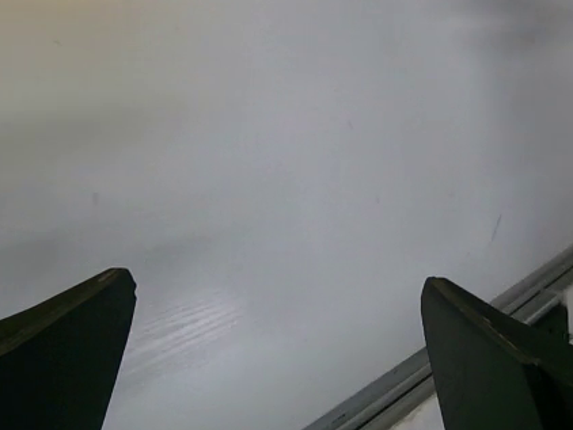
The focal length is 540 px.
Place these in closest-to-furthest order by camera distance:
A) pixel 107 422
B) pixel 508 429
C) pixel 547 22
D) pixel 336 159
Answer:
pixel 508 429 < pixel 107 422 < pixel 336 159 < pixel 547 22

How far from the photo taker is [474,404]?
10.4 cm

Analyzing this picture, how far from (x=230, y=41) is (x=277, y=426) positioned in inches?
9.44

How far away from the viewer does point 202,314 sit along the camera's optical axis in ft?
0.983

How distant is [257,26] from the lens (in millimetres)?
314

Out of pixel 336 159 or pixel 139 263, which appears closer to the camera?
pixel 139 263

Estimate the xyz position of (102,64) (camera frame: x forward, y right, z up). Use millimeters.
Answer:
(255, -87, 71)

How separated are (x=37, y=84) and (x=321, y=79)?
0.177 metres

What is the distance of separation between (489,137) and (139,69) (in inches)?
13.84

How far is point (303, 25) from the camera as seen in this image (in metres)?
0.337

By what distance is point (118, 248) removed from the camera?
26.5 centimetres

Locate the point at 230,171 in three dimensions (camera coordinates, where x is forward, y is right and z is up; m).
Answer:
(0.307, -0.032, 0.025)

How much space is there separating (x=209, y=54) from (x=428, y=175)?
0.724ft

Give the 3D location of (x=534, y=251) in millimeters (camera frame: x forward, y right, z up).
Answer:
(579, 273, -40)

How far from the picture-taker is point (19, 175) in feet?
0.766

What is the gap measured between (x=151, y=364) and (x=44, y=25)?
17.2 centimetres

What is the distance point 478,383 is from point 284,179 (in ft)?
0.792

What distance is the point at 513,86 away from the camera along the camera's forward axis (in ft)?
1.724

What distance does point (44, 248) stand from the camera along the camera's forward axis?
0.242m

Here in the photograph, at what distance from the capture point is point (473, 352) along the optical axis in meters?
0.105

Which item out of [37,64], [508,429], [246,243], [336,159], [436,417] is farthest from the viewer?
[436,417]

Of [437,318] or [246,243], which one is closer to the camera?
[437,318]

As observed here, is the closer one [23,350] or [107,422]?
[23,350]
